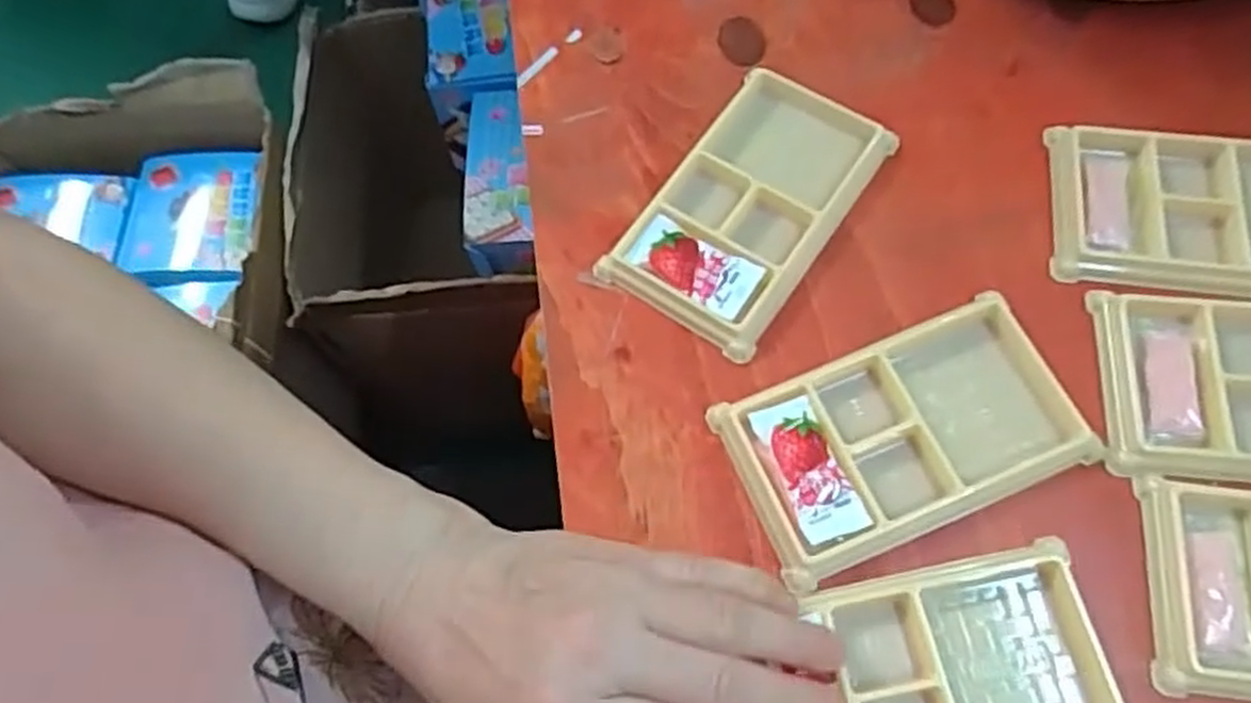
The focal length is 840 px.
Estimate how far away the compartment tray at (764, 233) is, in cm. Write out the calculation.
Endpoints: (822, 95), (666, 316)
Real size ≈ 12.4 cm
Size in the image = sqrt((822 - 666)^2 + (316 - 95)^2) = 271 px
Depth = focal length * real size / size in the image = 840 * 12.4 / 271 = 38.4 cm
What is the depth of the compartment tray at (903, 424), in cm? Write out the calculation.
Endpoints: (750, 502), (1048, 367)
Real size ≈ 13.3 cm
Size in the image = sqrt((1048 - 750)^2 + (502 - 367)^2) = 327 px
Depth = focal length * real size / size in the image = 840 * 13.3 / 327 = 34.2 cm
